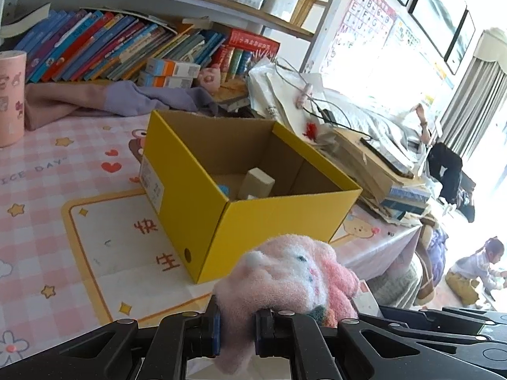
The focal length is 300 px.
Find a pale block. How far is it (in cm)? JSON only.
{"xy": [256, 183], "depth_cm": 44.7}
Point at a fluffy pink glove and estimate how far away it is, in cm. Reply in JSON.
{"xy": [281, 276], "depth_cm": 12.9}
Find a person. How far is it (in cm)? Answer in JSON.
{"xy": [481, 268], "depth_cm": 177.0}
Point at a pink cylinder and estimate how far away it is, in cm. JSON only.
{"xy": [4, 98], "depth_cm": 32.5}
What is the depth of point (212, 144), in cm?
45.7
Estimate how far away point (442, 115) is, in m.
2.68
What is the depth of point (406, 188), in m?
0.57
